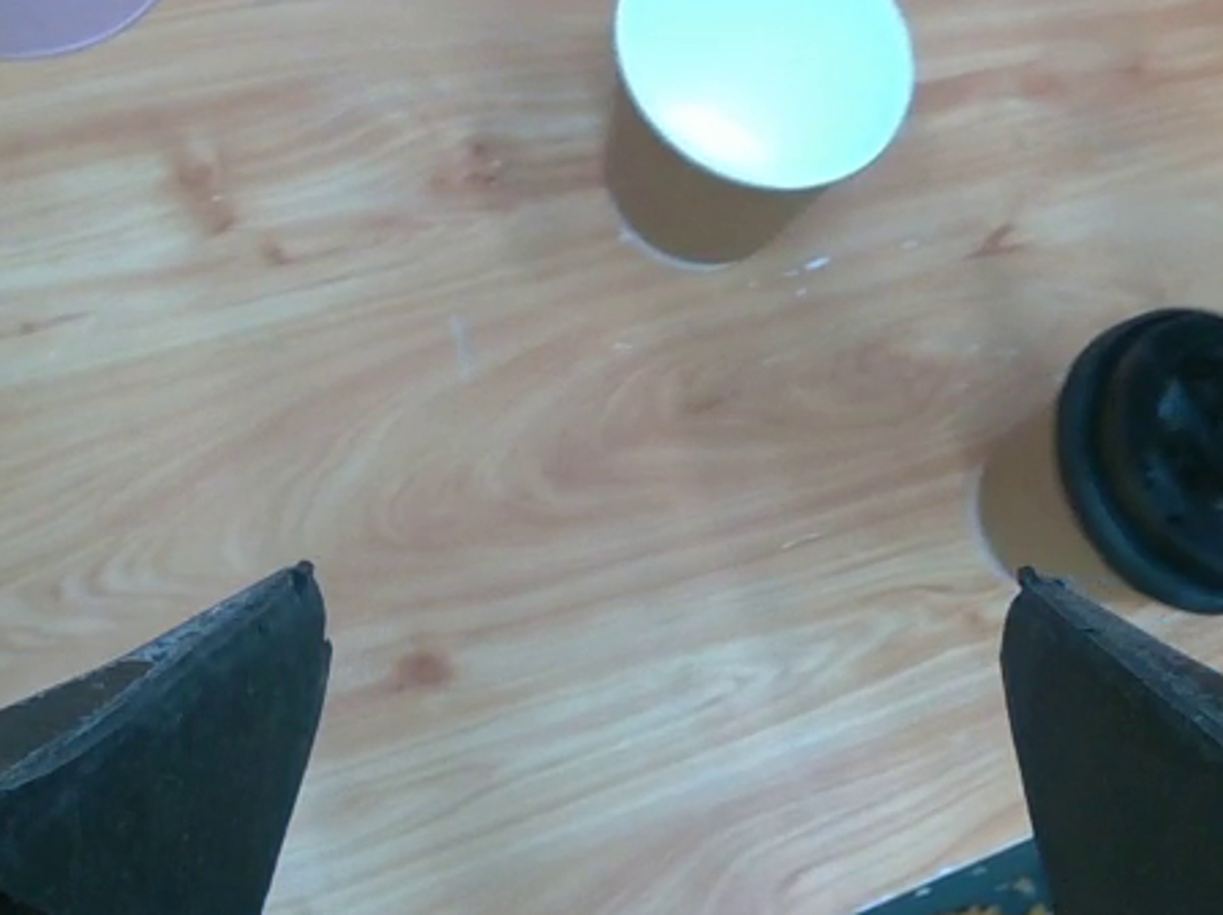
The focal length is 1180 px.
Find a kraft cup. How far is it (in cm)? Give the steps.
Position in the image: (761, 34)
Endpoints: (620, 82), (908, 102)
Size in pixels = √((908 - 620)² + (102 - 82)²) = 289 px
Actual size ≈ 8.4 cm
Distance from the camera = focal length · actual size / size in pixels = 1180 · 8.4 / 289 = 34.3 cm
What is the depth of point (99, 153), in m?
0.374
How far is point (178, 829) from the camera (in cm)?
10.4
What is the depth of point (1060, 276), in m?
0.450
